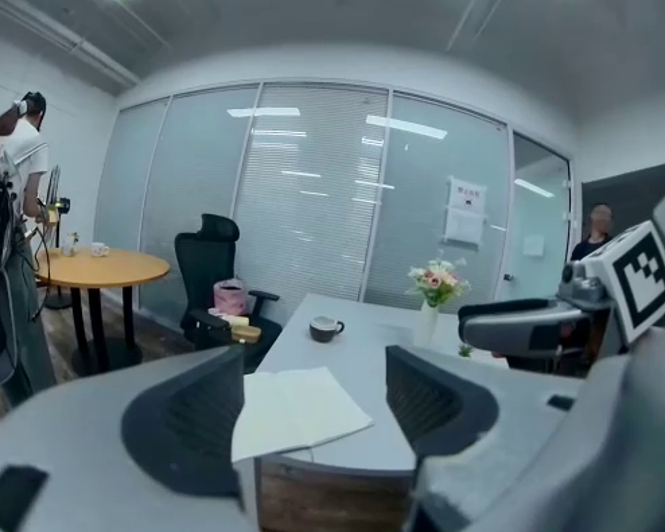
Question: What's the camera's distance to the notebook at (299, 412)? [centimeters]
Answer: 36.1

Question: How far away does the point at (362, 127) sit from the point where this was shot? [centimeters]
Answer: 130.5

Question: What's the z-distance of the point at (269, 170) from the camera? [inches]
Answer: 54.1

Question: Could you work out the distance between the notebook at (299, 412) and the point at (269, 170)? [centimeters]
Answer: 148.8

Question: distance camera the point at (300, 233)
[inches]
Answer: 55.9

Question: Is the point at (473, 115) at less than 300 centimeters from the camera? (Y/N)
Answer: Y

